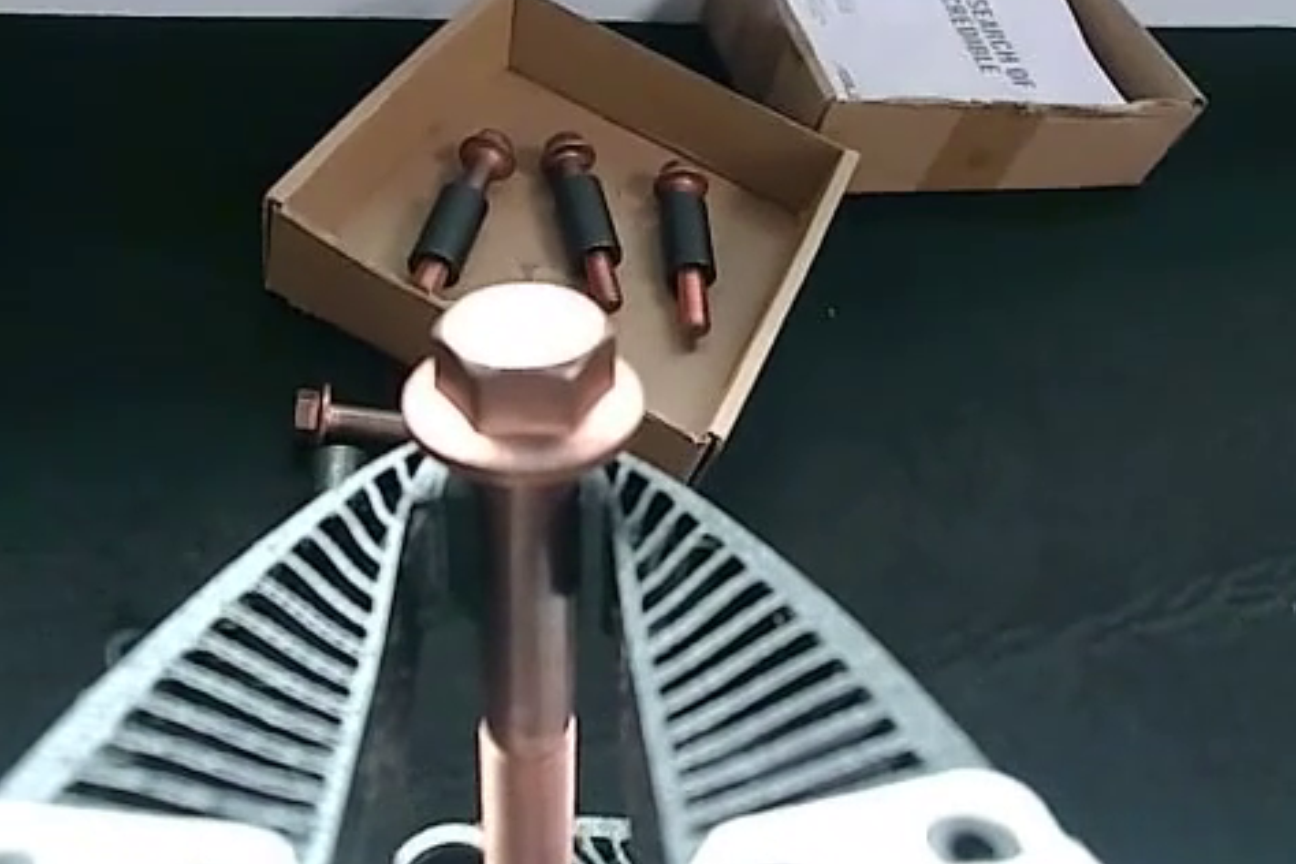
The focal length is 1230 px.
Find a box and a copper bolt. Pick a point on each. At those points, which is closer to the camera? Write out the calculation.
Box: pixel (925, 143), depth ≈ 54.1 cm
Copper bolt: pixel (523, 400), depth ≈ 11.1 cm
Comparison: 11.1 < 54.1
Answer: copper bolt
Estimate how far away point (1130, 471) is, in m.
0.481
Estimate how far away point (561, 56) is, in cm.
53.6
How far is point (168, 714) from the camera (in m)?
0.089
